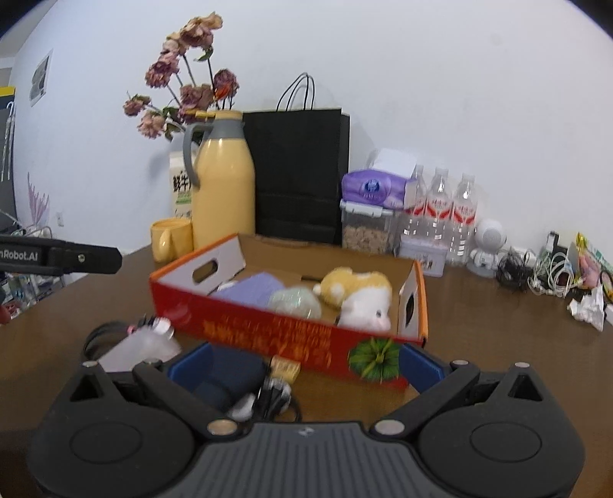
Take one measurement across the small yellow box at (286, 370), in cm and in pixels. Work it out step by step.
Physical size ≈ 3.1 cm
Edge pixels: (270, 365), (298, 375)
Size in the image = √((298 - 270)² + (375 - 365)²) = 30 px
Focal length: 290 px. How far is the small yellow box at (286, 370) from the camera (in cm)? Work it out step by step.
Depth = focal length × physical size / size in the image = 290 × 3.1 / 30 = 30.0 cm
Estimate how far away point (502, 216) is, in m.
0.579
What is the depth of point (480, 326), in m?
0.385
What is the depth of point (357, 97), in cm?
58.8
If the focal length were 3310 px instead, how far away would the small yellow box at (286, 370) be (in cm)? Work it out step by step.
Depth = focal length × physical size / size in the image = 3310 × 3.1 / 30 = 342.0 cm
